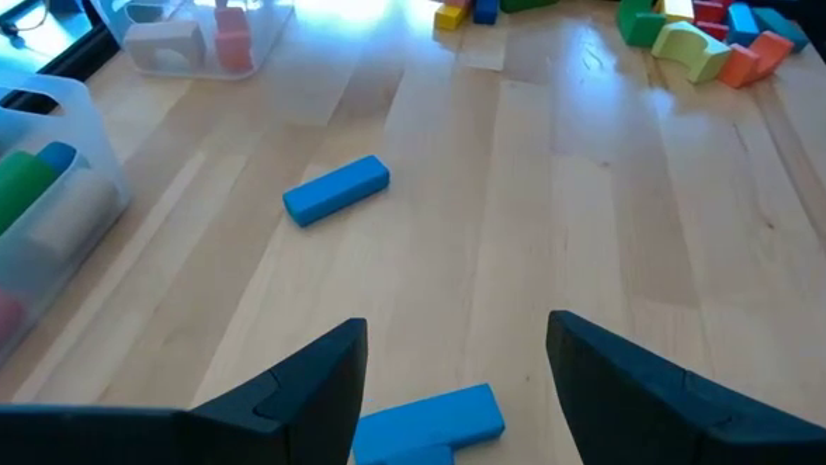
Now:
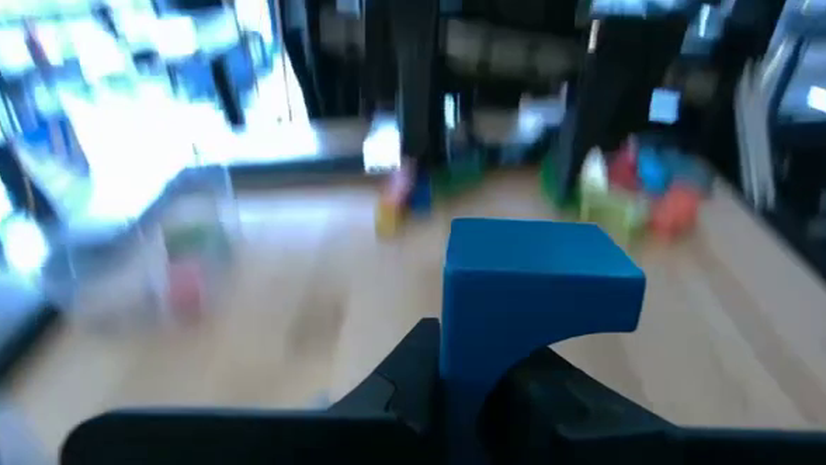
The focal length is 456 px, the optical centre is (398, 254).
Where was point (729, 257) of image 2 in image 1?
[800, 113]
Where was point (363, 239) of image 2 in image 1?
[420, 37]
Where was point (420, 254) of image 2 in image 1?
[478, 60]
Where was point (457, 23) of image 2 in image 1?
out of view
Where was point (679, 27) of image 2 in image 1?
moved
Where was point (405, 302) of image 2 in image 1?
[457, 98]
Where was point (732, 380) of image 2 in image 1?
[768, 212]
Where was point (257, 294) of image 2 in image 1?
[307, 69]
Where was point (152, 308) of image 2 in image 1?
[202, 58]
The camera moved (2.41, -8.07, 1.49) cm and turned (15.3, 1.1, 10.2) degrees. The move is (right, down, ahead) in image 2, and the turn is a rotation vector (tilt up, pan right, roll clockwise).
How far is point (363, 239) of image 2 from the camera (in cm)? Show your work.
Match in image 1: (420, 37)
Lens distortion: small
Corrected for the turn = (420, 37) rotated by (-15.3, -1.1, -10.2) degrees = (384, 172)
Shift in y = 172 - 239 = -67 px
Pixels from centre = 172 - 254 = -82 px
Depth = (focal length * move down - pixels from centre * move ahead) / shift = (456 * (-8.07) - (-82) * 1.49) / (-67) = (-3679.92 - (-122.18)) / (-67) = -3557.74 / (-67) = 53.1 cm
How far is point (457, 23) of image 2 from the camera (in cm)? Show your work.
Match in image 1: out of view, so can't triangulate
Depth: about 19.3 cm
